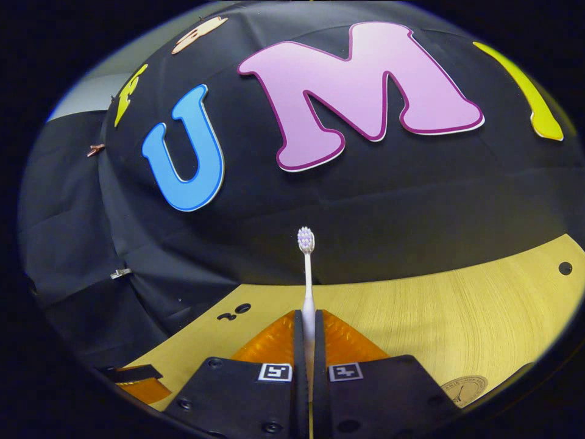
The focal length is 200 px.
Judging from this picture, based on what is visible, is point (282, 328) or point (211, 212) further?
point (211, 212)

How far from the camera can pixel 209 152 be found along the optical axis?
35.6 cm

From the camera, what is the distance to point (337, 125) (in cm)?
26.2

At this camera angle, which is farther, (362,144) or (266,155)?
(266,155)

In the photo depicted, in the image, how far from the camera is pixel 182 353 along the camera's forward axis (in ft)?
0.95

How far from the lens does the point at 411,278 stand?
1.182ft

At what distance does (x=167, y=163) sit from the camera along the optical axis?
40.8cm

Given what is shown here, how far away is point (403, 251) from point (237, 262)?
1.401ft

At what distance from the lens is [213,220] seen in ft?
1.50

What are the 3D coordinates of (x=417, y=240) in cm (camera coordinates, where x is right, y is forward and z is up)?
(23.2, 31.0, -4.3)

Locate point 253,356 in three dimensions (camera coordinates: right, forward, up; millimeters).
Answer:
(-22, 77, -81)

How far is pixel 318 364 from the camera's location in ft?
0.23

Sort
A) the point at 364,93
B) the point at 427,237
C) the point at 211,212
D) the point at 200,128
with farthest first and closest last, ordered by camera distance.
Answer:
the point at 211,212, the point at 200,128, the point at 427,237, the point at 364,93

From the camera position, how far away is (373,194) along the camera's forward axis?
301 mm

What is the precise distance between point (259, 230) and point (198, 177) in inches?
7.67

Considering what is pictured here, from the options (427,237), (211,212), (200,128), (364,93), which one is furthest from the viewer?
(211,212)

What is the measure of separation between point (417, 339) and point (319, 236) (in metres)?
0.29

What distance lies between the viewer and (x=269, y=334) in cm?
10.2

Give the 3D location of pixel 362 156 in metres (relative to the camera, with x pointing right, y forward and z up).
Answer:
(0.107, 0.276, 0.112)

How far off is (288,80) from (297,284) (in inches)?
20.94

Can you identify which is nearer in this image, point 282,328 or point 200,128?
point 282,328

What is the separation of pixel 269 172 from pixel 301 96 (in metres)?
0.17

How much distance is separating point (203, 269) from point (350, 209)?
52.8 cm
